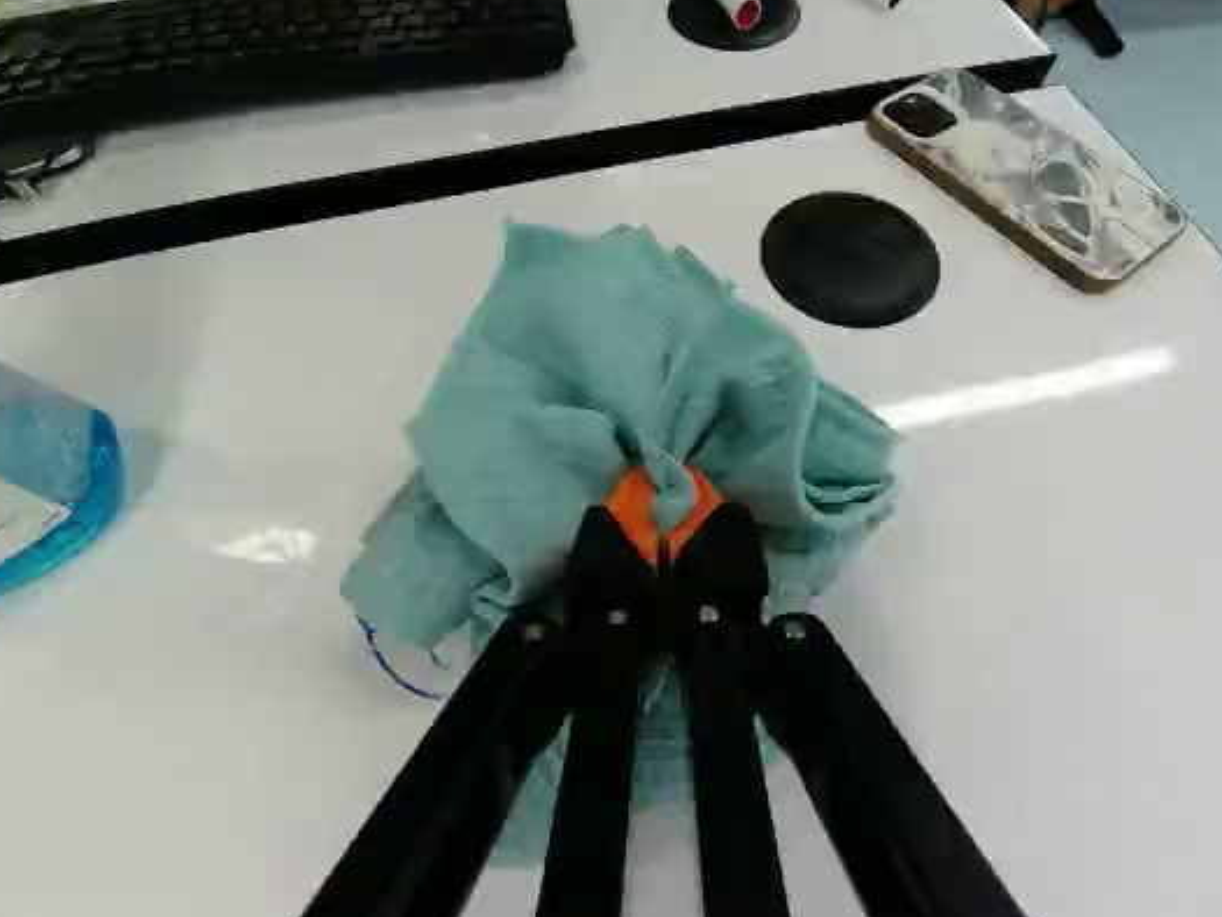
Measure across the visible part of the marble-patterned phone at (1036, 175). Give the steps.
Real size ≈ 16.0 cm
Edge pixels: (915, 84), (1149, 260)
Size in the image = √((1149 - 915)² + (260 - 84)²) = 293 px
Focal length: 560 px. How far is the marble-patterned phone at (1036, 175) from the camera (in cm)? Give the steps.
Distance = focal length × real size / size in the image = 560 × 16.0 / 293 = 30.6 cm
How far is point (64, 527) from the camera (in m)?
0.202
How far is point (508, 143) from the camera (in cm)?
32.1
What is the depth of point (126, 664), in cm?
19.7
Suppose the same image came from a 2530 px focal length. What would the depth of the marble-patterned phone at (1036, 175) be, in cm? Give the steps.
Distance = focal length × real size / size in the image = 2530 × 16.0 / 293 = 138.2 cm
